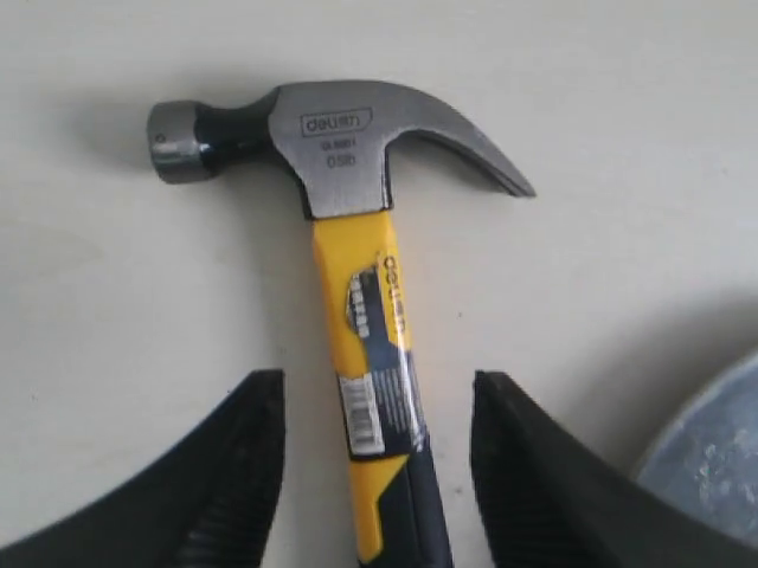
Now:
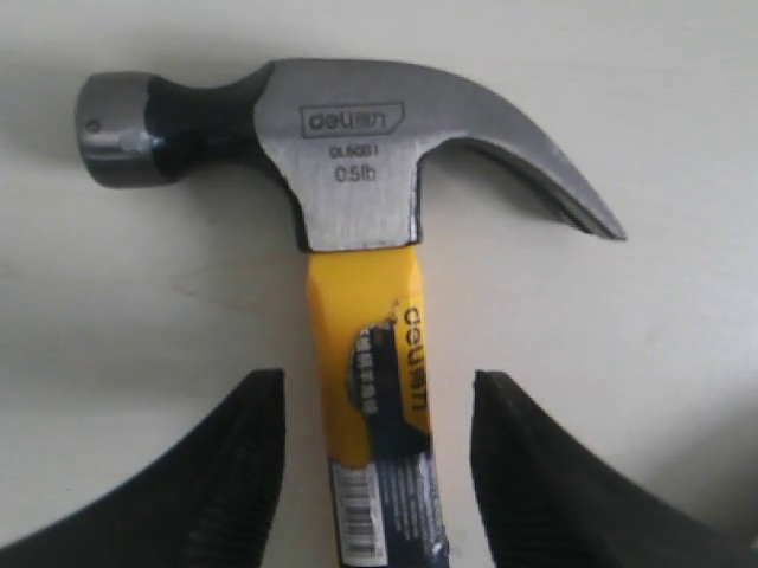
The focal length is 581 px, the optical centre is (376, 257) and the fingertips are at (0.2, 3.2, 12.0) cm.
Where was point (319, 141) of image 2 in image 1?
[314, 139]
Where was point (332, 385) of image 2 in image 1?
[335, 317]
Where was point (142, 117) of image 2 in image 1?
[192, 131]
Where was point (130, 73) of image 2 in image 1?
[180, 101]
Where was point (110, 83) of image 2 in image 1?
[169, 108]
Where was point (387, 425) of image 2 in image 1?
[377, 344]
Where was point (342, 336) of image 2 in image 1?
[340, 280]
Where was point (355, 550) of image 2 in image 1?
[360, 442]
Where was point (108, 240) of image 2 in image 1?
[168, 226]
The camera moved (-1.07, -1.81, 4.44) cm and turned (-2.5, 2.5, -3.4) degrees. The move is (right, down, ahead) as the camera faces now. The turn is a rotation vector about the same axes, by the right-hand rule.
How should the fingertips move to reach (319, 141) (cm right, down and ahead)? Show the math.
In image 1: (314, 139)
Lens distortion: small
Without the rotation = (314, 139) rotated by (2.5, -2.5, 3.4) degrees = (295, 107)
Disparity in y = 107 - 141 = -34 px
Pixels from centre = 107 - 257 = -150 px
Depth = (focal length · move down - pixels from centre · move ahead) / disparity = (581 · (-1.81) - (-150) · 4.44) / (-34) = (-1051.61 - (-666)) / (-34) = -385.61 / (-34) = 11.3 cm
Right of the camera = (x - centre x) · depth / focal length = (319 - 376) · 11.3 / 581 = -1.1 cm
Down from the camera = (y - centre y) · depth / focal length = (141 - 257) · 11.3 / 581 = -2.3 cm
Offset = (right, down, depth) - fingertips = (-1.1, -2.3, 11.3) - (0.2, 3.2, 12.0) = (-1.3, -5.5, -0.7) cm
Would the fingertips close on that exact spot? no
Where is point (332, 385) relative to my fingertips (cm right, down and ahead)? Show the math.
In image 1: (335, 317)
Lens distortion: small
Without the rotation = (335, 317) rotated by (2.5, -2.5, 3.4) degrees = (307, 288)
Disparity in y = 288 - 385 = -97 px
Pixels from centre = 288 - 257 = 31 px
Depth = (focal length · move down - pixels from centre · move ahead) / disparity = (581 · (-1.81) - 31 · 4.44) / (-97) = (-1051.61 - 137.64) / (-97) = -1189.25 / (-97) = 12.3 cm
Right of the camera = (x - centre x) · depth / focal length = (332 - 376) · 12.3 / 581 = -0.9 cm
Down from the camera = (y - centre y) · depth / focal length = (385 - 257) · 12.3 / 581 = 2.7 cm
Offset = (right, down, depth) - fingertips = (-0.9, 2.7, 12.3) - (0.2, 3.2, 12.0) = (-1.1, -0.5, 0.3) cm
Would the fingertips close on that exact spot? yes
